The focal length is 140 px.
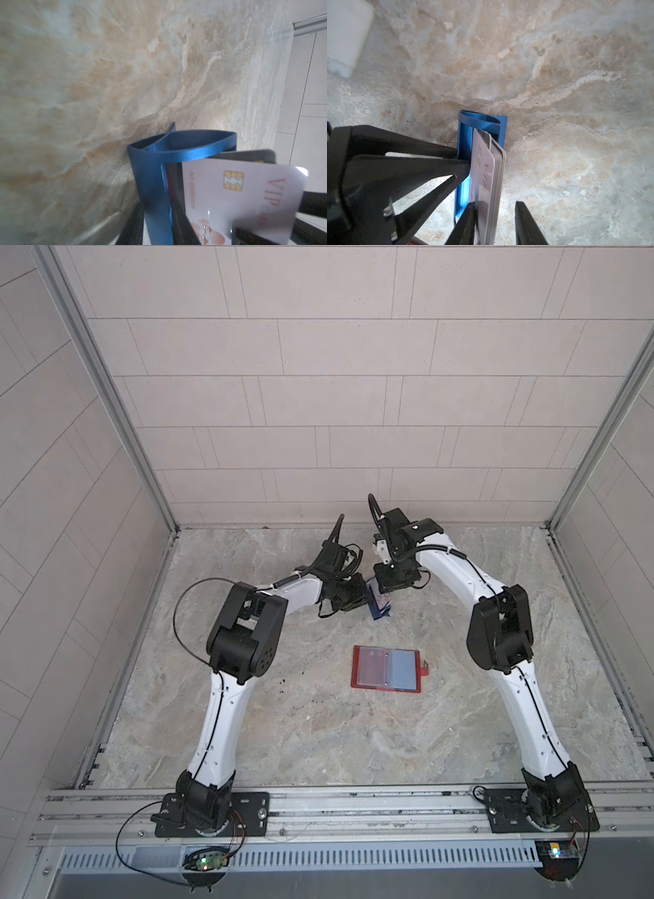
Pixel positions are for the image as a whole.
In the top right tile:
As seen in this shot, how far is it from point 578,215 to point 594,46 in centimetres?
15.2

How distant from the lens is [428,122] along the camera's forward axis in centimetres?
14.9

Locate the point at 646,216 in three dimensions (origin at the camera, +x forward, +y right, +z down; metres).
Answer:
(0.124, 0.154, 0.086)

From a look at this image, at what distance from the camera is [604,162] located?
124 mm

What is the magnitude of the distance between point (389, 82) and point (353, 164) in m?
0.107

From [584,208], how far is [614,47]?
141mm

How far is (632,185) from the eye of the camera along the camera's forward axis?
122 mm

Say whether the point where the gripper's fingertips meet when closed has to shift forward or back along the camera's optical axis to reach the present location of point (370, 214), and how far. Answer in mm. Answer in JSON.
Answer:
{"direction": "back", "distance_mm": 24}

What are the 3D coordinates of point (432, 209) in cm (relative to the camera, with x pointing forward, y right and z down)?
(10.2, -4.4, 6.2)

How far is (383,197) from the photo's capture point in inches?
2.75

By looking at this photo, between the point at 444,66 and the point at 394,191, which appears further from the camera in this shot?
the point at 444,66

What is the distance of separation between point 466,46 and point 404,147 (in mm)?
97

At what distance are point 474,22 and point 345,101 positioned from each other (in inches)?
6.47

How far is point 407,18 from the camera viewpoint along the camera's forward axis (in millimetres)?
137

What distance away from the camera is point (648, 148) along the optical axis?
0.116 meters

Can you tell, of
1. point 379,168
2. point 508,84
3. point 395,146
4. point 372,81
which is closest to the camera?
point 379,168

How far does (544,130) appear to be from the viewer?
0.129 meters

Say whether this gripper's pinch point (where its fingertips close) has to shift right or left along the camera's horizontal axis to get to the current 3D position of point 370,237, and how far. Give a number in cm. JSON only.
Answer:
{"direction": "left", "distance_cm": 6.5}

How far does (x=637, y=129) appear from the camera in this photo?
0.116 metres

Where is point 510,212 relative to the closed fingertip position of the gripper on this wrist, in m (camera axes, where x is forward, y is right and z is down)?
(0.058, 0.020, 0.039)

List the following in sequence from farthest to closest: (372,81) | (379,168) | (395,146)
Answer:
(372,81)
(395,146)
(379,168)

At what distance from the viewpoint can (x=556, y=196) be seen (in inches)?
5.38

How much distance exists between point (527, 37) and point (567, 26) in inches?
1.28

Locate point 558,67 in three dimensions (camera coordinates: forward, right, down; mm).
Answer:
(120, 59, -44)

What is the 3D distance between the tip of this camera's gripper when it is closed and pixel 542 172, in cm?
6.9

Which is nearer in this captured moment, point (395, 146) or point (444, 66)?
point (395, 146)
